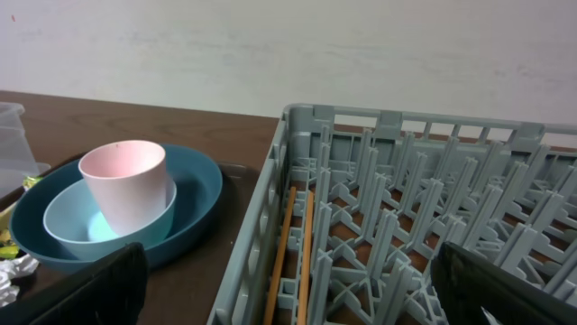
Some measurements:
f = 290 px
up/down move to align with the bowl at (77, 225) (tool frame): down: 11 centimetres
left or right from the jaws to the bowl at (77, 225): left
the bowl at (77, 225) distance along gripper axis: 17 centimetres
